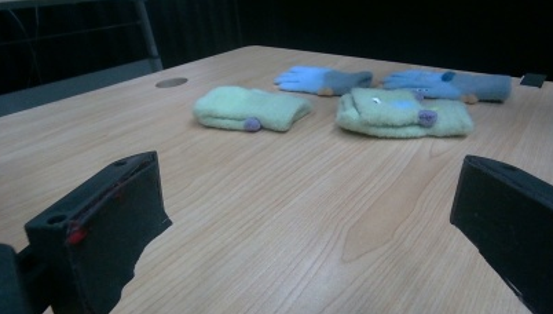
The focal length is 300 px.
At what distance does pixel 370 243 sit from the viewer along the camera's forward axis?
16.8 cm

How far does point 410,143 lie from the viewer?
10.03 inches

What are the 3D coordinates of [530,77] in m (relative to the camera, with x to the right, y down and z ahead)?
(0.307, -0.096, 0.354)

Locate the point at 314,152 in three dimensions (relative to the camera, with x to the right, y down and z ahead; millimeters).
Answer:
(32, -4, 256)

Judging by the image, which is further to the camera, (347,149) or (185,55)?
(185,55)

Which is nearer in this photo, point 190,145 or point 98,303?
point 98,303

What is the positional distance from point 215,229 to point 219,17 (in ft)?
5.440

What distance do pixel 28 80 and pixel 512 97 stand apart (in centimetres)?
177.8

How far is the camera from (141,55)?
1.673 metres

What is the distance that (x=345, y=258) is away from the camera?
160 millimetres

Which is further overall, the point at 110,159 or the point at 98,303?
the point at 110,159

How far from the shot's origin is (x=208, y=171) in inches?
9.56

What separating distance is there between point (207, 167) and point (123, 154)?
3.63 inches

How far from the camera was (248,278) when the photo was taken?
0.507 ft

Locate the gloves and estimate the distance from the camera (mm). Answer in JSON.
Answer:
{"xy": [253, 109], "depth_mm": 301}

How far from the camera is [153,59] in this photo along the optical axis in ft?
5.083

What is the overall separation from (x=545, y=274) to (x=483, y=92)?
313 mm

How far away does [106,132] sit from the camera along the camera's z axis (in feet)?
1.067
